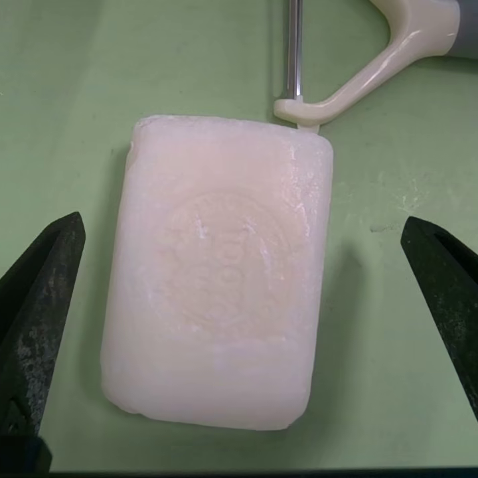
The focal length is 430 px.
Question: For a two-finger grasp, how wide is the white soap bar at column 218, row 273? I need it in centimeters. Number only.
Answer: 5.9

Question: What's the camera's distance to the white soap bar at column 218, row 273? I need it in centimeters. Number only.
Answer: 11.7

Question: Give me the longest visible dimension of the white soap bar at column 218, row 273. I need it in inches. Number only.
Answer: 3.3

